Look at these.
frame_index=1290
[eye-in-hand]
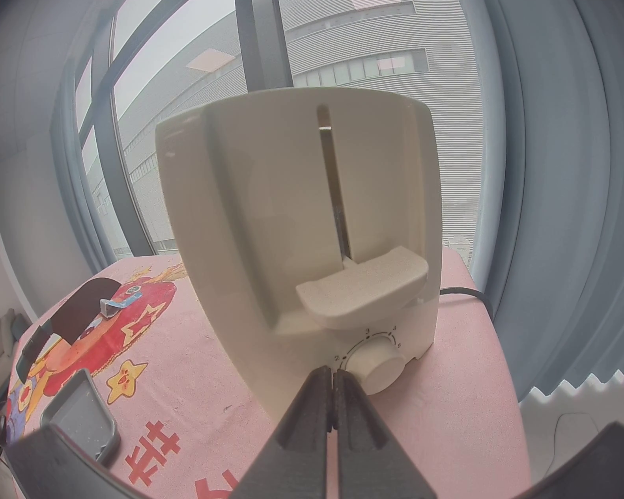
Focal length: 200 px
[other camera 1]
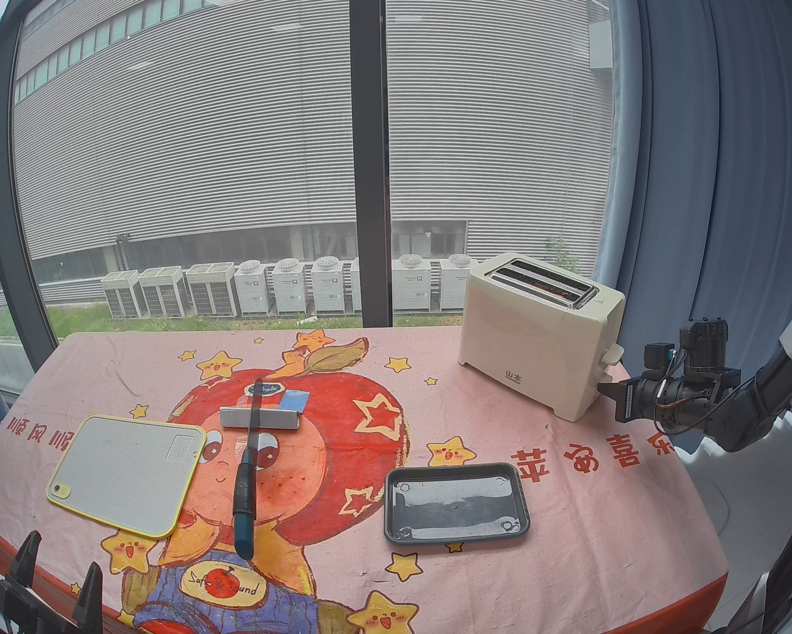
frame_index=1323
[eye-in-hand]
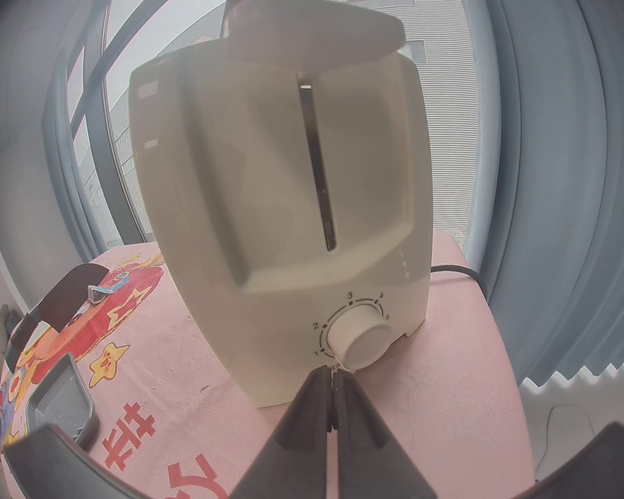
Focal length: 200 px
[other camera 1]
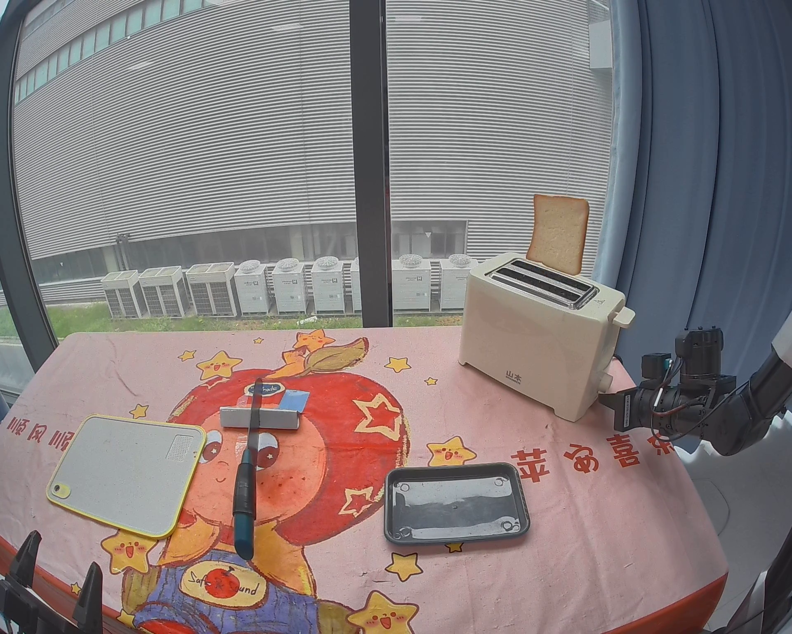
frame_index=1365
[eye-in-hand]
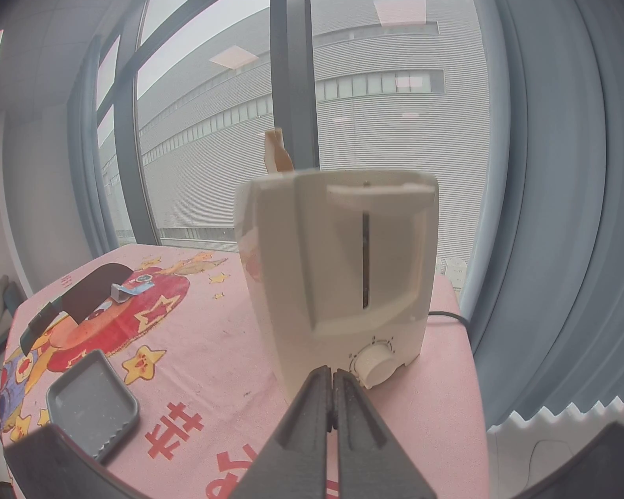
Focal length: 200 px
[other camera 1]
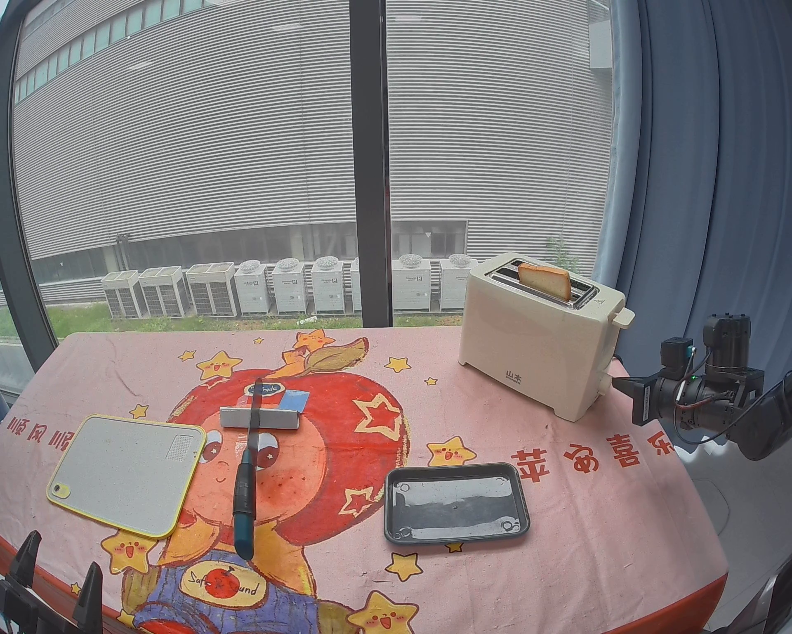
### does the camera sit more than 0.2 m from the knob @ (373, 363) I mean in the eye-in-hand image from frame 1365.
no

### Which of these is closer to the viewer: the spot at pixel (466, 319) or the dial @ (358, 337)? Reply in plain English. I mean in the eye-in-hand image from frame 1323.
Closer: the dial @ (358, 337)

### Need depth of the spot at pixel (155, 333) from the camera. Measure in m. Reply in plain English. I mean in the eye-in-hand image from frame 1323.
0.177 m.

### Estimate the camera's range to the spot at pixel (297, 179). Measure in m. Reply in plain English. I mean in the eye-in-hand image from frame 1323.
That's 0.067 m.

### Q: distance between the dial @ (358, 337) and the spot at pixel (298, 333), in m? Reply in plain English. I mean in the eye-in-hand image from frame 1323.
Best guess: 0.025 m.

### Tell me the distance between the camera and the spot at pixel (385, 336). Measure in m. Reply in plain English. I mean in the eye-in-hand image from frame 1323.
It's roughly 0.085 m from the lens.

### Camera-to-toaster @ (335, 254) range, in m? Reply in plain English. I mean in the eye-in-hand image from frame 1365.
Depth: 0.102 m.

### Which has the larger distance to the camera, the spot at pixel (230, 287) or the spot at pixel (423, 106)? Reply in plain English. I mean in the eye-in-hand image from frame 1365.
The spot at pixel (423, 106).

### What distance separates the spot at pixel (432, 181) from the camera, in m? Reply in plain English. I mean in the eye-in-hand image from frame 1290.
I'd estimate 0.090 m.

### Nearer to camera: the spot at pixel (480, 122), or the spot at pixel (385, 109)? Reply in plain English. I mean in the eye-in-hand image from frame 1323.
Looks like the spot at pixel (385, 109).

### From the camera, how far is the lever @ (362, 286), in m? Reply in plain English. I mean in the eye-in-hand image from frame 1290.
It's roughly 0.071 m from the lens.

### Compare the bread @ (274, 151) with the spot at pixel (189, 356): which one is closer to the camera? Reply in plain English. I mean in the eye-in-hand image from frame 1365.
Going with the bread @ (274, 151).

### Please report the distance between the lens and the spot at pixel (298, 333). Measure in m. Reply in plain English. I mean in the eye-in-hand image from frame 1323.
Depth: 0.082 m.

